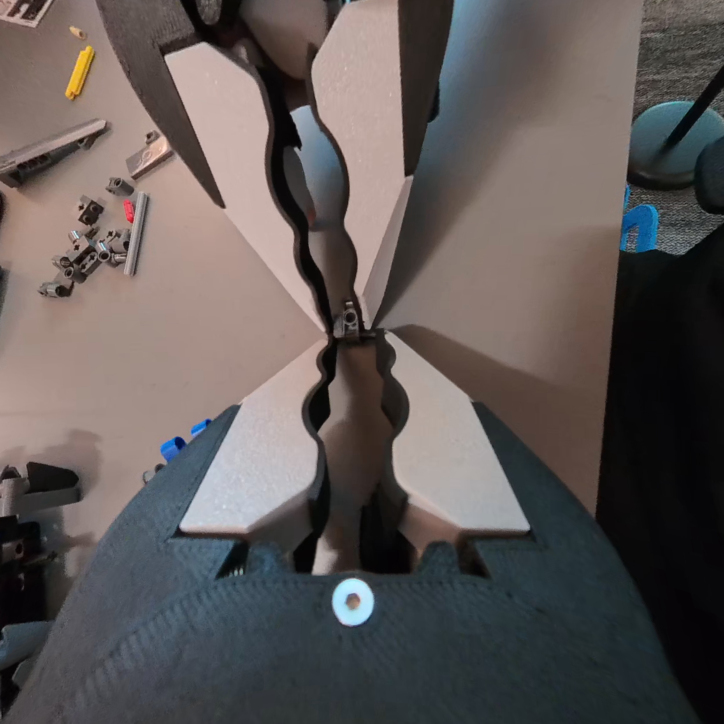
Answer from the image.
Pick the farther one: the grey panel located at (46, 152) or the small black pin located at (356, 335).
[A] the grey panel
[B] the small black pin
[A]
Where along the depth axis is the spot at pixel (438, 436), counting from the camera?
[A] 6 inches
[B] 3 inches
[B]
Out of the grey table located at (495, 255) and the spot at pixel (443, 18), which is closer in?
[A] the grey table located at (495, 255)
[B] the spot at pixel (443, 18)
[B]
